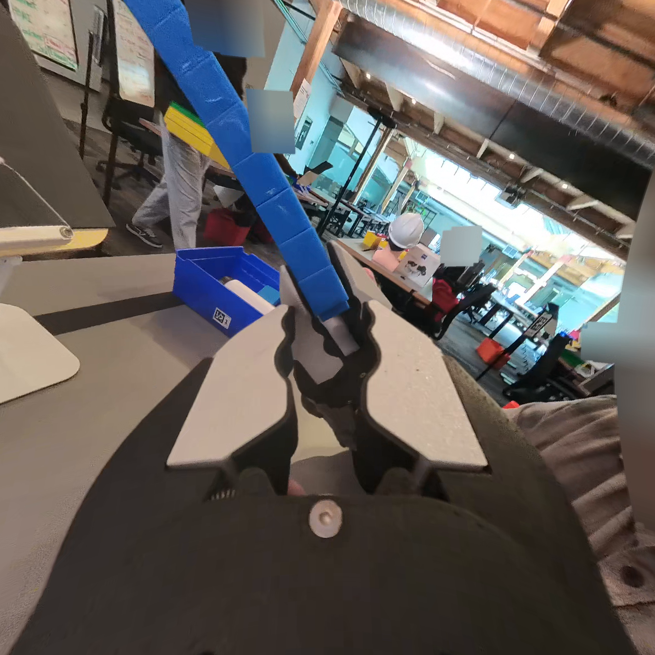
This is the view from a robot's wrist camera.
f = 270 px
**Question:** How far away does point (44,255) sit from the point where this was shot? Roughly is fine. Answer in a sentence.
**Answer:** Point (44,255) sits about 152 cm away.

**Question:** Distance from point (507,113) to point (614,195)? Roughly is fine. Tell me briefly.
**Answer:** Roughly 162 cm.

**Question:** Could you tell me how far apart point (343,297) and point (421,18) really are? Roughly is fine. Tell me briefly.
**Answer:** Around 438 cm.

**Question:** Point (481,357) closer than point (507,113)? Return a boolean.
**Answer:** False

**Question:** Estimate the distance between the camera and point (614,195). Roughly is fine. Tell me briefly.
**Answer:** 329 cm from the camera.

